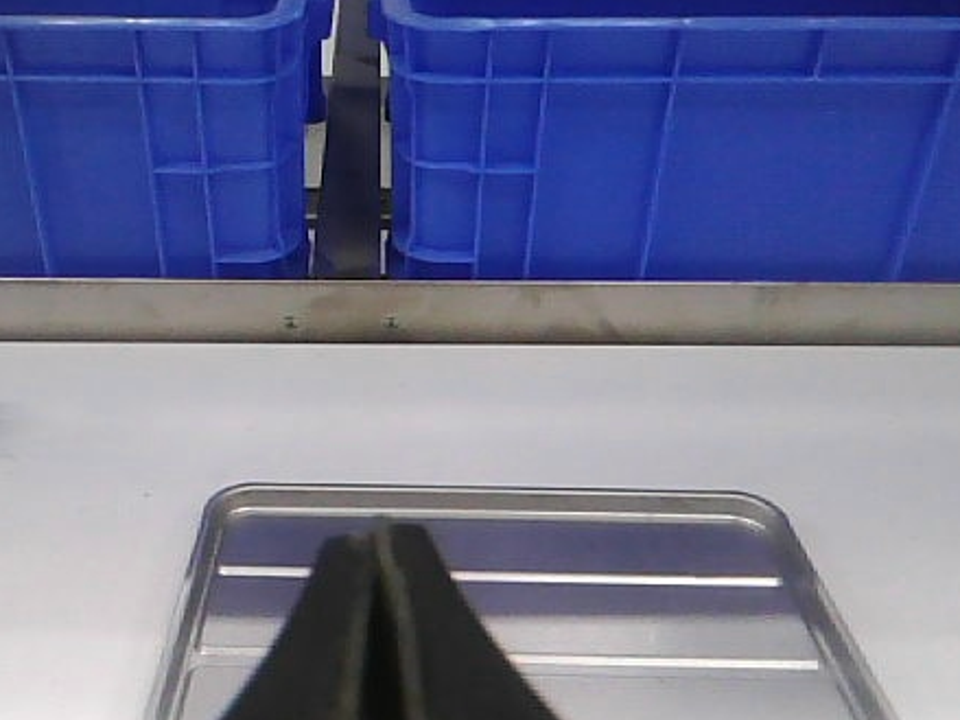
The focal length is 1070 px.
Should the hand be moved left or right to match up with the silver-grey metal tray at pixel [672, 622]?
Right
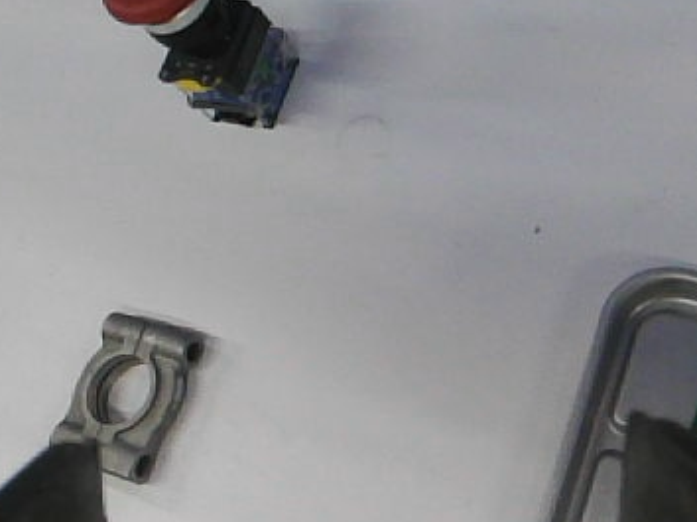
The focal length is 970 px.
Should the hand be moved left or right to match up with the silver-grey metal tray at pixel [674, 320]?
Right
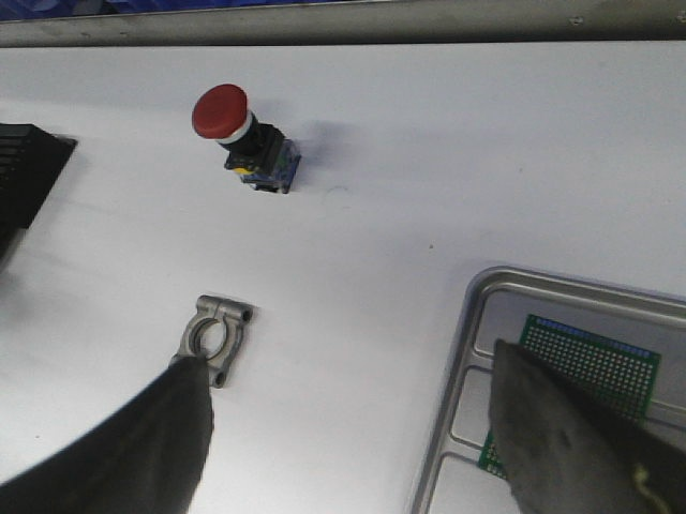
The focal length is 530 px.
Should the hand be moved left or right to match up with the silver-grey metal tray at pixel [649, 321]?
Right
